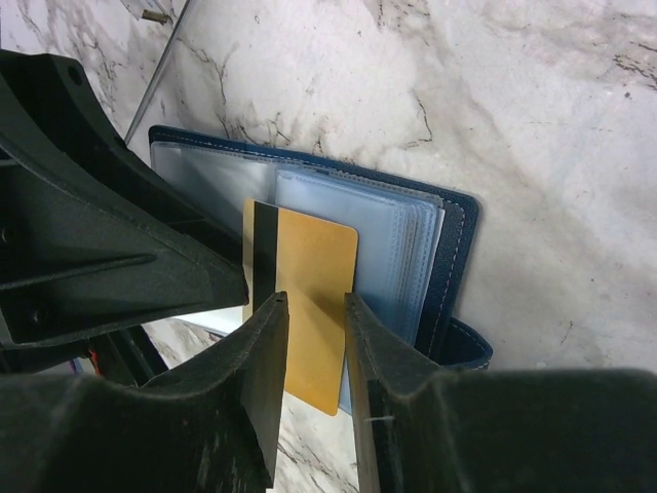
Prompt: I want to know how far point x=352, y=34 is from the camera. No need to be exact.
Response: ~0.14 m

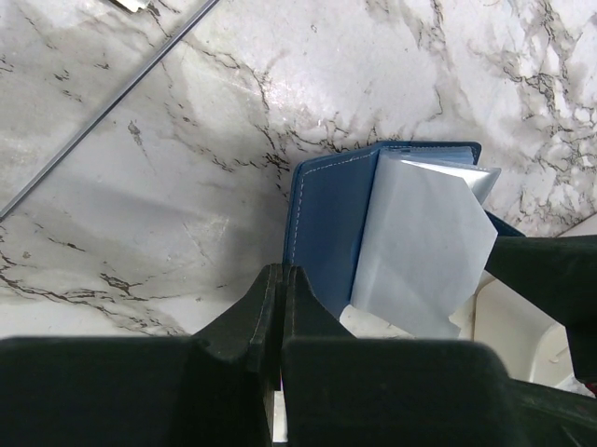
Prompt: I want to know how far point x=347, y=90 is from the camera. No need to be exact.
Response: ~0.18 m

